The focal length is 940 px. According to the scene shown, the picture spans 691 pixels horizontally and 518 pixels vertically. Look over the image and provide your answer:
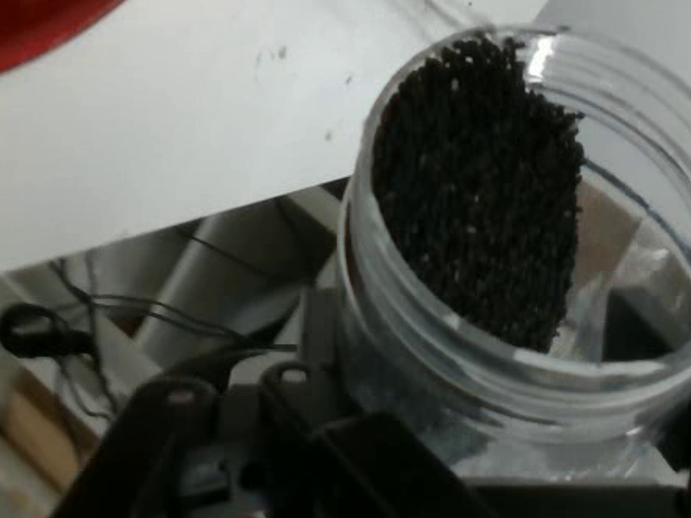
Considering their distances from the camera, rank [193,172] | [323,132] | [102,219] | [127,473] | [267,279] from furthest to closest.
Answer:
[267,279]
[323,132]
[193,172]
[102,219]
[127,473]

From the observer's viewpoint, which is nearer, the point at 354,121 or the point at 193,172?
the point at 193,172

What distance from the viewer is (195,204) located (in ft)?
1.608

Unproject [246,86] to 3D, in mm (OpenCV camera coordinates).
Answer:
(-47, -83, 449)

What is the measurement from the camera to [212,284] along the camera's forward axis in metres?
1.443

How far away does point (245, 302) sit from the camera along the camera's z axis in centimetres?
155.5

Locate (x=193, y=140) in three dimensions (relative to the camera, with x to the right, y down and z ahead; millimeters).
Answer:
(-72, -56, 443)

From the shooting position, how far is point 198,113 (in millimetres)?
430

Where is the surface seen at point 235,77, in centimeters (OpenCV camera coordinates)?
(-5.1, -8.4, 43.5)

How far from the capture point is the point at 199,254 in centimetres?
138.4

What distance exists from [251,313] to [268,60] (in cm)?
117.0

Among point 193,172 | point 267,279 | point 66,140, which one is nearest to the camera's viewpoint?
point 66,140

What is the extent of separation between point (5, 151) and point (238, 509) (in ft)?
0.767

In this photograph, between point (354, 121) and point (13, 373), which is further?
point (13, 373)

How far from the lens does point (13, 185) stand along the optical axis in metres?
0.352

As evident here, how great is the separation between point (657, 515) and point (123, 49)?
28.7 centimetres

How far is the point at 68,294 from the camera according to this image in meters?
0.835

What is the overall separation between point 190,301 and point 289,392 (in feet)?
4.332

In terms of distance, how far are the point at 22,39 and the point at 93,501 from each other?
0.132 metres

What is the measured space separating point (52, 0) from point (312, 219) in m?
1.139

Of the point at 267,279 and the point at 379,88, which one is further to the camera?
the point at 267,279

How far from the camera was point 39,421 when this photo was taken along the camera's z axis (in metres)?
1.762

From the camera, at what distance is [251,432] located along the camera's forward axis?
140 mm
